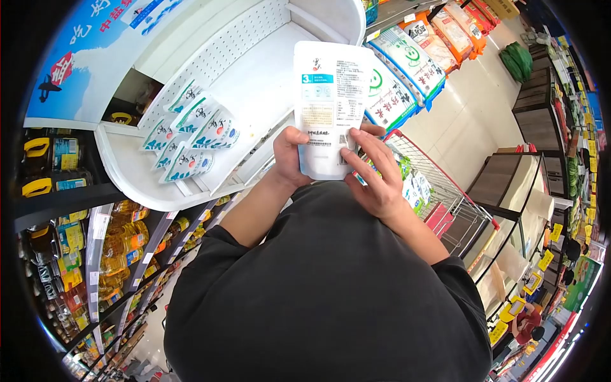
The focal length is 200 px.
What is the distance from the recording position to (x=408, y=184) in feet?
3.31

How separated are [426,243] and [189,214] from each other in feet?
3.67

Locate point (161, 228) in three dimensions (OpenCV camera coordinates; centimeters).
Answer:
(-60.9, 13.8, 60.7)

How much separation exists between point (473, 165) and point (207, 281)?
244.2 centimetres

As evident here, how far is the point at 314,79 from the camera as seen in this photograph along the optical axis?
23.1 cm

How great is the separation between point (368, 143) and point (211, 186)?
47.8 centimetres

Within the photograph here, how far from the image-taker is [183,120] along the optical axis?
1.143ft

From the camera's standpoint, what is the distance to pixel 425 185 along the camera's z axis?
1055 mm

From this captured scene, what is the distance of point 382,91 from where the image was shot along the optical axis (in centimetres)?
91.3

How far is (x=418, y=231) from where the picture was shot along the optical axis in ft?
1.13

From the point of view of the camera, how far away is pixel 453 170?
1599 mm

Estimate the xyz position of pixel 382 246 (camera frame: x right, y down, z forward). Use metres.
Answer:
(0.103, 0.077, 0.268)

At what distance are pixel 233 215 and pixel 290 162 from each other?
0.509 ft

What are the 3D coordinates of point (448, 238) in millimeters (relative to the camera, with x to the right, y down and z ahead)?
(770, 247, 894)

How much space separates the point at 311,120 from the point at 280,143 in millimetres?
56

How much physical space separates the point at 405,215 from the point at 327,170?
18.2 cm

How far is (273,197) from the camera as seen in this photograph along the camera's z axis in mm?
338

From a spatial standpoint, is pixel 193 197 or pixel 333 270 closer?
pixel 333 270

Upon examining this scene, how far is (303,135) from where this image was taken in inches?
10.32
